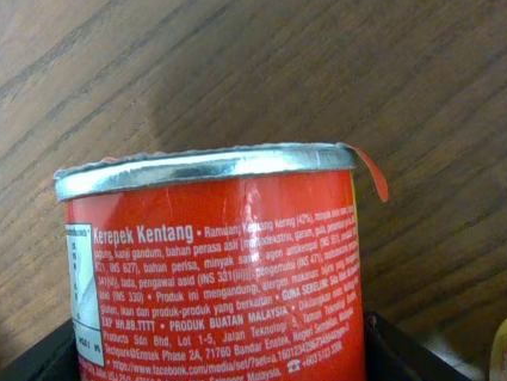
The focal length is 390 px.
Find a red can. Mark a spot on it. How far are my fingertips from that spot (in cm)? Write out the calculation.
Where the fingertips would meet: at (221, 343), depth ≈ 9.5 cm
Red can: at (214, 232), depth ≈ 6.3 cm
Forward = object depth − fingertip depth = 6.3 − 9.5 = -3.2 cm
Right of the fingertips ≈ -0.1 cm
Down from the fingertips ≈ -3.0 cm
Distance = √(forward² + right² + down²) = √((-3.2)² + (-0.1)² + (-3.0)²) = 4.4 cm
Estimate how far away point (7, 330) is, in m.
0.168
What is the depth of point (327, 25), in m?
0.115
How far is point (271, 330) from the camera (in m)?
0.065
